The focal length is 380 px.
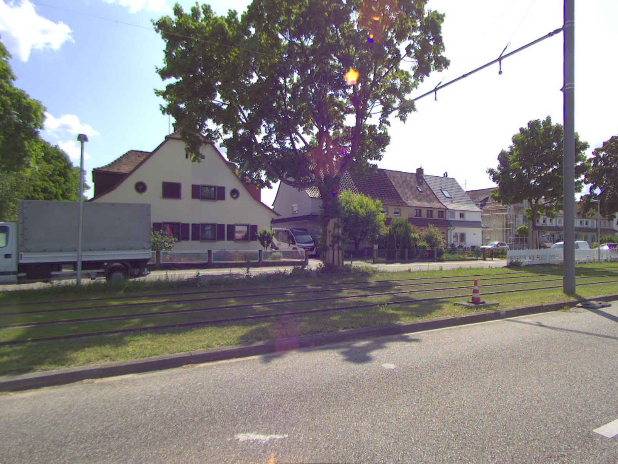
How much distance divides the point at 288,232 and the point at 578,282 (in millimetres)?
25079

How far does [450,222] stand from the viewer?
4646 centimetres

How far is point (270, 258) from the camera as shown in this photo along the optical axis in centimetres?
2454

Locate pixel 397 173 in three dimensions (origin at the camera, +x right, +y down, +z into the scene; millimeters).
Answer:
(11396, -7252, 48405)

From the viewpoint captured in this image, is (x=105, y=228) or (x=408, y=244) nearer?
(x=105, y=228)

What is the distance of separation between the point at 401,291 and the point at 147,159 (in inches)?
860

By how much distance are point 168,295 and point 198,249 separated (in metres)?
17.3

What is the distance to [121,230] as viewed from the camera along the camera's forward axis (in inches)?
527

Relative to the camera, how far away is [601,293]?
33.8ft

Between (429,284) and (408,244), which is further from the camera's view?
(408,244)

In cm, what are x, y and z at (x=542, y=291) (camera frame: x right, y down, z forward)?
(663, 162, 1054)

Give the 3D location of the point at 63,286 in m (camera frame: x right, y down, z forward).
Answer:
(-7.00, 1.49, 11.10)

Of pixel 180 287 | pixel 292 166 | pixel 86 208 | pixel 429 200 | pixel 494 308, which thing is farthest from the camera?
pixel 429 200

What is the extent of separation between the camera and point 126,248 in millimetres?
13421

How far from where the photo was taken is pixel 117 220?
13362 mm

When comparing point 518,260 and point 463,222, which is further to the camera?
point 463,222

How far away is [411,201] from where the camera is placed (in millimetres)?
44456

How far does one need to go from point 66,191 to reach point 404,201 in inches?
1430

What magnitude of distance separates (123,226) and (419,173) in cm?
4336

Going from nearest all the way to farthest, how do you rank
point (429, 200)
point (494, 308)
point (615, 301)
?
point (494, 308) < point (615, 301) < point (429, 200)

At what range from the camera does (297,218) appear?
38275mm

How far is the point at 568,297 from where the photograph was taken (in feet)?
30.8

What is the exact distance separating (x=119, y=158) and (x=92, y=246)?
1799 centimetres
